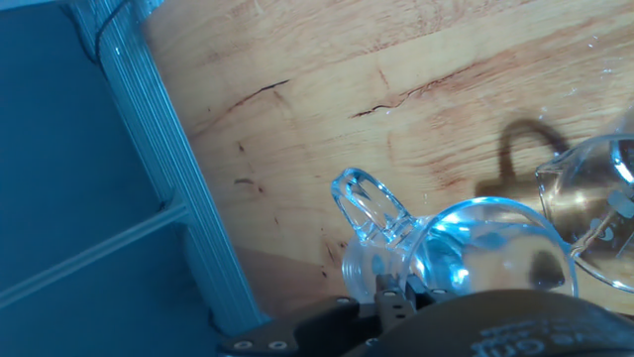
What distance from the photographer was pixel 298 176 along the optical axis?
0.62 m

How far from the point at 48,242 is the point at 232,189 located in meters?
0.51

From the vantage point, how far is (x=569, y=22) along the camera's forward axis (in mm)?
297

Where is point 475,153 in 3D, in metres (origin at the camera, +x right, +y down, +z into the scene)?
(0.133, -0.024, 0.391)

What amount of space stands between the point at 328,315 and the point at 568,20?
276 millimetres

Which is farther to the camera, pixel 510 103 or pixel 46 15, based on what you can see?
pixel 46 15

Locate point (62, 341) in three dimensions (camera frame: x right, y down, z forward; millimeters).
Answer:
(-612, 378, 1055)

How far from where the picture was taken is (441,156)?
16.54 inches

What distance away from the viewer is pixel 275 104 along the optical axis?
587 millimetres

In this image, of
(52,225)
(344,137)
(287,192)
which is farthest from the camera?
(52,225)

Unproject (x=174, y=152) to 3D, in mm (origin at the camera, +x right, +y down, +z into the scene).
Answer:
(-306, -58, 924)

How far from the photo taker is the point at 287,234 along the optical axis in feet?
2.35

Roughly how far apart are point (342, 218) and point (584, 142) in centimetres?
32.0

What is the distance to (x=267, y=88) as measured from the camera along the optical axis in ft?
1.92

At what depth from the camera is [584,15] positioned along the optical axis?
0.29 m

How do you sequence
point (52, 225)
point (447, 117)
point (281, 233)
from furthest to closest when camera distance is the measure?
point (52, 225), point (281, 233), point (447, 117)

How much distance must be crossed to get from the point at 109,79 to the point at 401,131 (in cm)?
84.6

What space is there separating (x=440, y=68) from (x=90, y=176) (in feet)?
3.07

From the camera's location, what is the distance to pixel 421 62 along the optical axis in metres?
0.39

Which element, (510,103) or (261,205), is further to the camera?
(261,205)

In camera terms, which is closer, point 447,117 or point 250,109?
point 447,117

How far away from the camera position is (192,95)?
2.479 feet

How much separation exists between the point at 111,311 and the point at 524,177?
1073 mm
